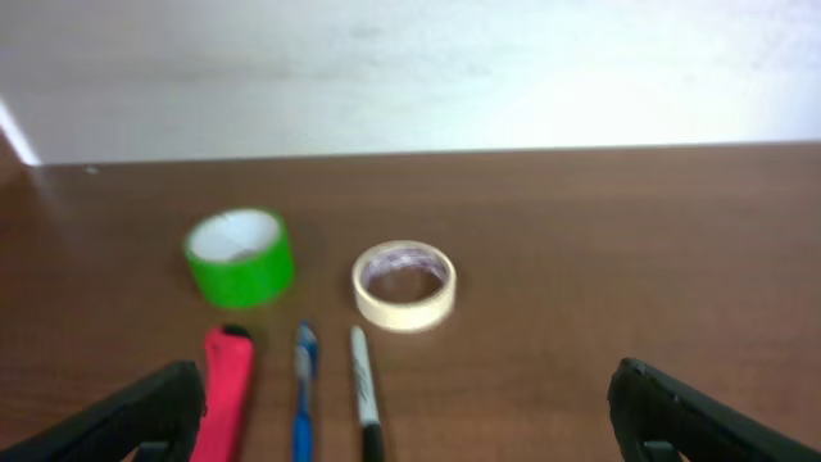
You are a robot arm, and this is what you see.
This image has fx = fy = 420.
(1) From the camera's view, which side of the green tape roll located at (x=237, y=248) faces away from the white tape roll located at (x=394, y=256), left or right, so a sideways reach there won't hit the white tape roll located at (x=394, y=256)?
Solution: left
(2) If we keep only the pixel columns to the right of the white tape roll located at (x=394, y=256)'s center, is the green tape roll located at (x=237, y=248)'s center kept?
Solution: no
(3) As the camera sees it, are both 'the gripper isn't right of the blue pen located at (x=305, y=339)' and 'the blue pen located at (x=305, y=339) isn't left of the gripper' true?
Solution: no
